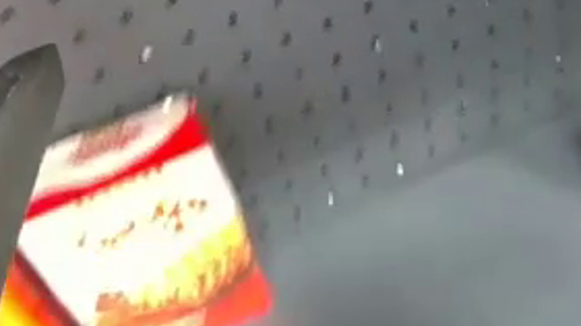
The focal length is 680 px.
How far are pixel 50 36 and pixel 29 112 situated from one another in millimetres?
225

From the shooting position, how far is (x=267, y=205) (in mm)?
437

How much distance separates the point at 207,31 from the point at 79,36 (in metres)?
0.065

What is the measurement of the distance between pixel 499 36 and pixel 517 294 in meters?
0.156

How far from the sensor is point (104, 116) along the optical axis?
1.165ft

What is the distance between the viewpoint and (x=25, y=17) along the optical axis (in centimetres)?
30.8

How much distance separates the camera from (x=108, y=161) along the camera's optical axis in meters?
0.332

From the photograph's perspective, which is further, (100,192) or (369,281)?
(369,281)

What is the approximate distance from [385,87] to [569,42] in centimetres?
13.1

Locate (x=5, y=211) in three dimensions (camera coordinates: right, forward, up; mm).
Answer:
(-43, 101, -7)

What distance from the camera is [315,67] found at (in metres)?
0.386

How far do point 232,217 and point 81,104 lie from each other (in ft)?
0.323

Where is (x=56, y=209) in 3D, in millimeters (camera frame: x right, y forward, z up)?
(-110, 318, -21)

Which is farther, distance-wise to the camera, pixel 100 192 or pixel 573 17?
pixel 573 17

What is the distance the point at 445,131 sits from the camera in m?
0.454

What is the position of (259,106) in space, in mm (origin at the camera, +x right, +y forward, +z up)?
(-18, 389, 34)

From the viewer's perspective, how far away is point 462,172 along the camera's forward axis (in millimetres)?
467

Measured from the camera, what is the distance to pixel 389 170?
45.8 cm

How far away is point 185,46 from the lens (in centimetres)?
34.8

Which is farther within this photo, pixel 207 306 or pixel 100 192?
pixel 207 306

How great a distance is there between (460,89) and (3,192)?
37.2 cm
